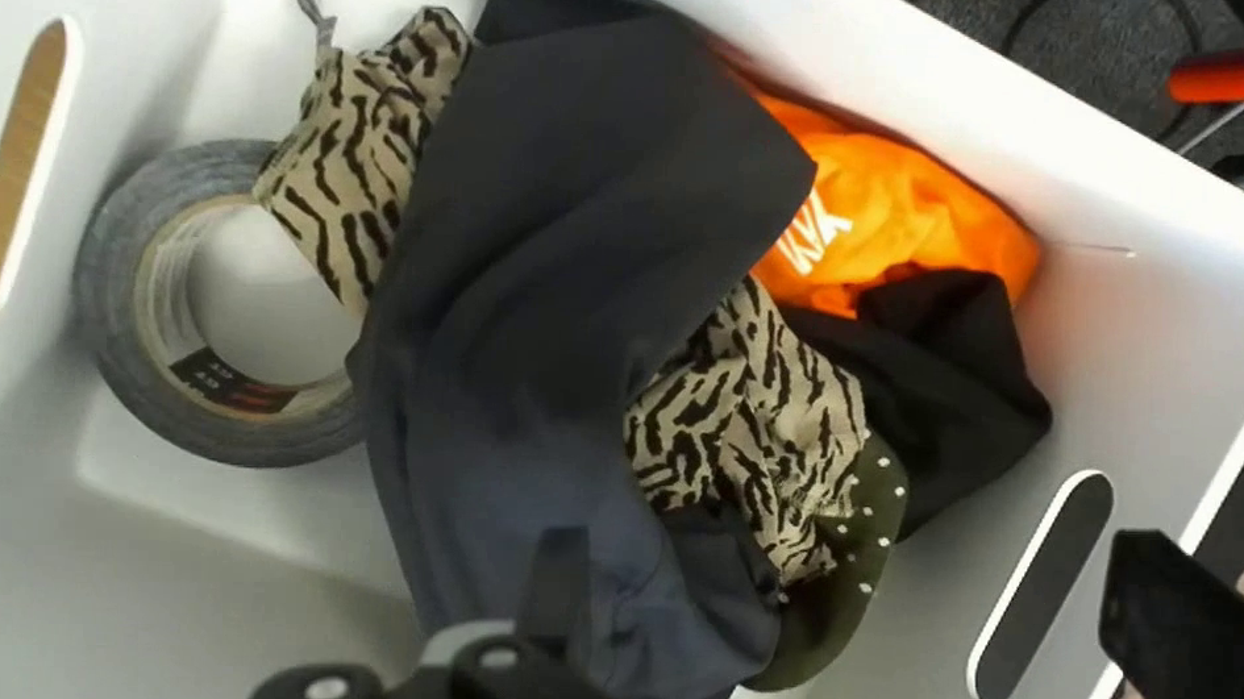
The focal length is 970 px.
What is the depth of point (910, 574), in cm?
44.3
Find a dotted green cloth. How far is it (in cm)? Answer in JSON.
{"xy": [843, 596], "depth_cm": 37.4}
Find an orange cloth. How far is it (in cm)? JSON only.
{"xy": [943, 221], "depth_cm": 38.2}
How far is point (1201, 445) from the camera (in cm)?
32.0
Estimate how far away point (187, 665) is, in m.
0.361
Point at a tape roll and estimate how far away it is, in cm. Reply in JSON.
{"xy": [124, 306], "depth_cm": 34.1}
